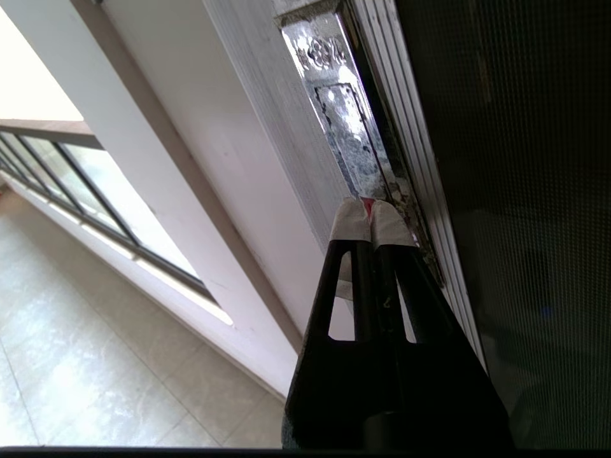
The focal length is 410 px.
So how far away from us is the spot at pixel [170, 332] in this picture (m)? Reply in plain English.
Measured from the camera, the spot at pixel [170, 332] is 2.394 metres away.
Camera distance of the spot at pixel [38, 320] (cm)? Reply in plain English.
From the lens, the spot at pixel [38, 320] is about 302.3 centimetres away.
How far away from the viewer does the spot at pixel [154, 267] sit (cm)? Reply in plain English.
The spot at pixel [154, 267] is at a depth of 196.3 centimetres.
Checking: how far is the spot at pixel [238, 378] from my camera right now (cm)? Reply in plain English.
From the lens, the spot at pixel [238, 378] is about 195.7 centimetres away.
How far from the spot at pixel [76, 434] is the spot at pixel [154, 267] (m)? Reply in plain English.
The direct distance between the spot at pixel [154, 267] and the spot at pixel [76, 434] works out to 0.935 metres.
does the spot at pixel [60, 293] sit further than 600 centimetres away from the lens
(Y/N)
N
